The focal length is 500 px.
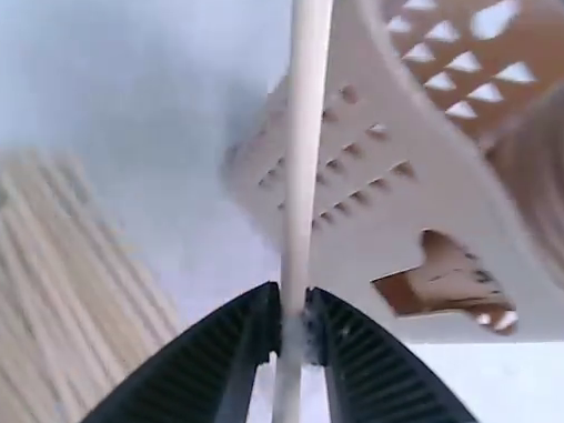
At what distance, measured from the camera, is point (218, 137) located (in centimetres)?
29.5

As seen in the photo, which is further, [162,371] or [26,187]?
[26,187]

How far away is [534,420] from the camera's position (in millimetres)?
340

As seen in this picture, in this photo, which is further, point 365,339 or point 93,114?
point 93,114

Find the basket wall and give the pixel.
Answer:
(392, 173)

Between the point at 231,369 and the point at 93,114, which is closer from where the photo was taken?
the point at 231,369

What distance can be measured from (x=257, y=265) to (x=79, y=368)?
0.335 feet

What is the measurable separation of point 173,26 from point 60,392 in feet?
0.681

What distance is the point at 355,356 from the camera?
0.330ft

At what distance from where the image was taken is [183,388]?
0.092 meters

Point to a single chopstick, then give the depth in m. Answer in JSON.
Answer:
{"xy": [305, 108], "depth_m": 0.115}

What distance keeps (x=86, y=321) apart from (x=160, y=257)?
0.154ft

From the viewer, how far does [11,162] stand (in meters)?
0.250

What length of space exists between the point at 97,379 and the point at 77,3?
19.9cm

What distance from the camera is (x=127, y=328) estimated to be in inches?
9.97

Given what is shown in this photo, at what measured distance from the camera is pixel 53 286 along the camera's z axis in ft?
0.803

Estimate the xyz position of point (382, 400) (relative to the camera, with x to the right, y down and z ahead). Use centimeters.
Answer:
(1.8, 3.3, 8.8)

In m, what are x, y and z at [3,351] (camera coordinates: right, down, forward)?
(-0.125, 0.063, 0.232)

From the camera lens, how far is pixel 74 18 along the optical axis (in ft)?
0.916
